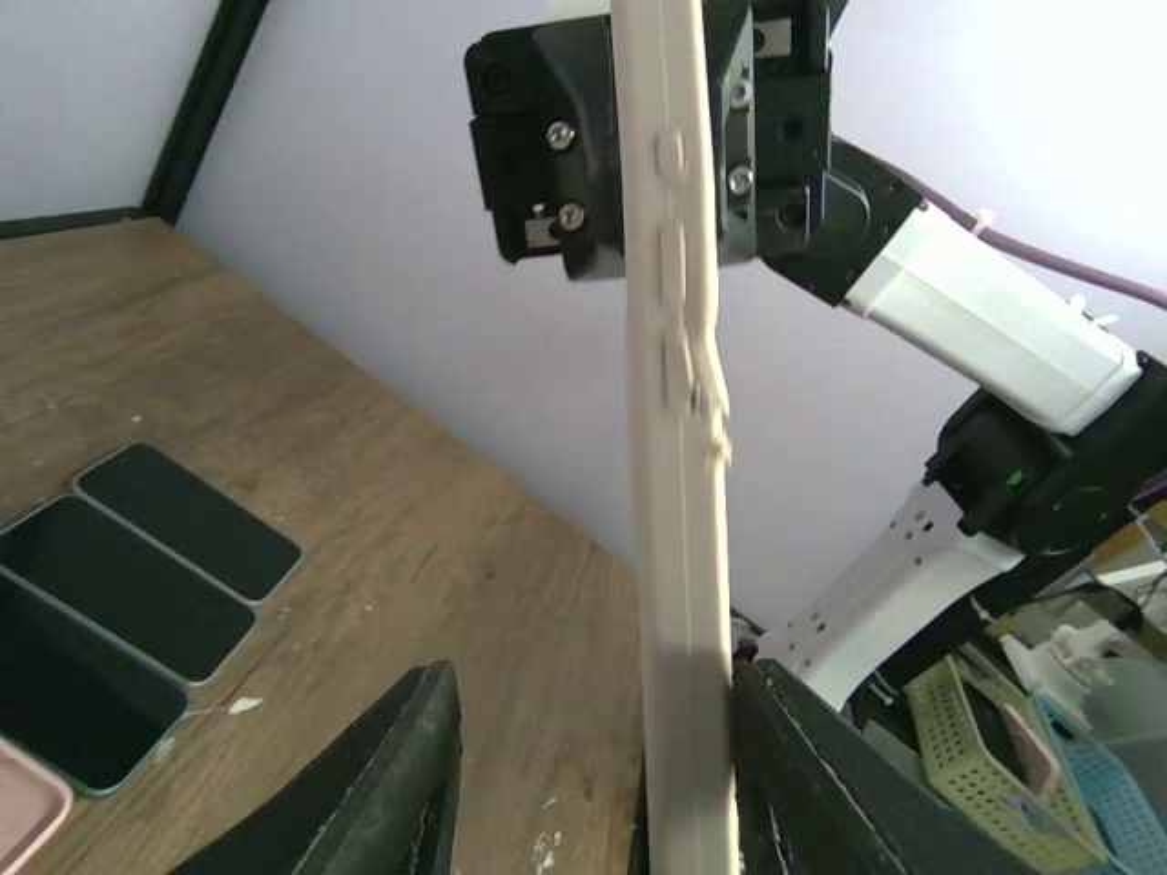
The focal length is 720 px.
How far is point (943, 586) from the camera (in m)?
0.45
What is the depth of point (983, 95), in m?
0.63
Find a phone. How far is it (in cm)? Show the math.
Pixel: (139, 483)
Opposite edges: (103, 461), (283, 578)
Apparent span = sqrt((283 - 103)^2 + (578 - 461)^2) = 215 px
Actual span ≈ 14.7 cm
Depth = focal length * actual span / apparent span = 720 * 14.7 / 215 = 49.2 cm
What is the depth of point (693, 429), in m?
0.10
